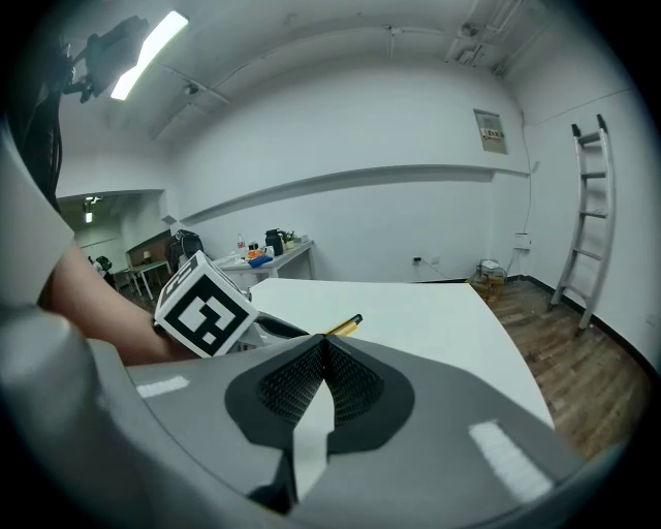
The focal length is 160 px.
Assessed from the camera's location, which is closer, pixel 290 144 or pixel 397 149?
pixel 397 149

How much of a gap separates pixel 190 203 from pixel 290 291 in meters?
3.022

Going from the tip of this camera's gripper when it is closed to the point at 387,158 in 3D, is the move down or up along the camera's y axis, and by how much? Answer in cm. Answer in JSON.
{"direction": "up", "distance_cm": 112.6}

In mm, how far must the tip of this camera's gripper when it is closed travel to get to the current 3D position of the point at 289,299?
406

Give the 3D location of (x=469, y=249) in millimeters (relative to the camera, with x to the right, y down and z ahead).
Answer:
(1630, -157, 1486)

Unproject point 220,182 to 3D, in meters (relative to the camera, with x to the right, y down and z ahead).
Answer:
(-1.622, -1.180, 1.855)

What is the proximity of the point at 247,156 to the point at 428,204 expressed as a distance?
2.284m

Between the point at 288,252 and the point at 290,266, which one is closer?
the point at 288,252

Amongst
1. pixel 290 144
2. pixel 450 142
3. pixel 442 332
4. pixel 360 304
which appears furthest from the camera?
pixel 290 144

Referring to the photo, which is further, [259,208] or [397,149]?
[259,208]

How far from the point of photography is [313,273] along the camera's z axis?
6.525 ft

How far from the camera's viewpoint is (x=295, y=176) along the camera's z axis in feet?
5.373

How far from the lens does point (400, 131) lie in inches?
49.25

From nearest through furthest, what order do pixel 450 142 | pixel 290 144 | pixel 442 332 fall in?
pixel 442 332, pixel 450 142, pixel 290 144

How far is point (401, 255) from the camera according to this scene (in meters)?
1.726

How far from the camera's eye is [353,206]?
168.6 centimetres

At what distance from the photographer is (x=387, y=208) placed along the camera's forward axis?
1608mm

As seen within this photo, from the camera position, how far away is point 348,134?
54.55 inches

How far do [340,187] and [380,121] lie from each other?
2.798ft

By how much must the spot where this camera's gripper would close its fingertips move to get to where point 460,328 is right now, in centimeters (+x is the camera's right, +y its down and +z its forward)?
(24.9, 6.9, 12.5)

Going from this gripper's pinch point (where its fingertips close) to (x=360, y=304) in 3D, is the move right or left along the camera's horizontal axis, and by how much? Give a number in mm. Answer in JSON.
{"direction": "right", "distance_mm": 84}

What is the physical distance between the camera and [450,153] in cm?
117.4

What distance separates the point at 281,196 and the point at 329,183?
630 mm

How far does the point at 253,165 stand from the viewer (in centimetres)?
169.0

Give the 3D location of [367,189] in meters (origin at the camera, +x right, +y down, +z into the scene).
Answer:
(0.394, -0.805, 1.599)

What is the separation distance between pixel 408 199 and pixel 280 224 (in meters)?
1.556

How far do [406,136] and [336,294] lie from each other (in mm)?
1771
